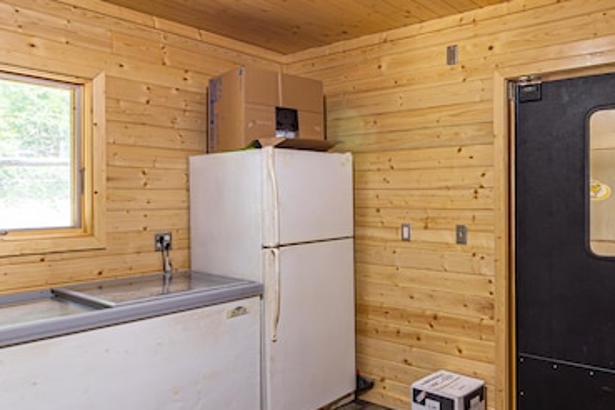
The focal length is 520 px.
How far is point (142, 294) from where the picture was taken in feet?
8.86

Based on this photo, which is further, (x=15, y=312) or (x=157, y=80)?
(x=157, y=80)

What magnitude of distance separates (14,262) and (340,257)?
1786 millimetres

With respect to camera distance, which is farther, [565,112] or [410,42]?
[410,42]

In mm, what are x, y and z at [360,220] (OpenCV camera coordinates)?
(380, 113, 3602)

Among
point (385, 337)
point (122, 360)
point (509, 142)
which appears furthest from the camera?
point (385, 337)

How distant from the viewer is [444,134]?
314 cm

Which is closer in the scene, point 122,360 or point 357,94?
point 122,360

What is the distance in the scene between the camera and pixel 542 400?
9.10 feet

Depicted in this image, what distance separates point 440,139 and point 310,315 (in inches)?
52.9

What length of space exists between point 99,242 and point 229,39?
161 cm

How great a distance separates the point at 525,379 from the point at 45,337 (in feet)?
7.91

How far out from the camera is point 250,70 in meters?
3.22

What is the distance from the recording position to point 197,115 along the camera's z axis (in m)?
3.50

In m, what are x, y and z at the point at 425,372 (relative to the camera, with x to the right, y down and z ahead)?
(0.76, 1.07, 3.24)

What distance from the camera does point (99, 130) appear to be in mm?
3040

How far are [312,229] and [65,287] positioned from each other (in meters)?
1.36

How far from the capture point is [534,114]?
2.79 m

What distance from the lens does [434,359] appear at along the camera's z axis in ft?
10.5

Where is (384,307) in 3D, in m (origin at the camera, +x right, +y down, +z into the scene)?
(0.53, 0.69, 3.47)

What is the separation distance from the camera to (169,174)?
3.37m

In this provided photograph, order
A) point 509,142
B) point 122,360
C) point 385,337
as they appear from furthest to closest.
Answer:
point 385,337 > point 509,142 > point 122,360

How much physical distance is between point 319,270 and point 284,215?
1.48 feet
